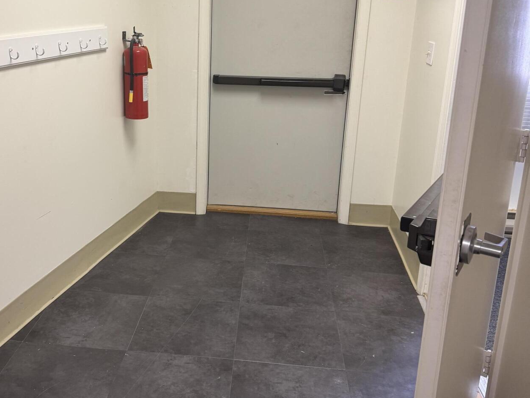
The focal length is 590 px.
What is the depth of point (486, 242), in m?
1.05
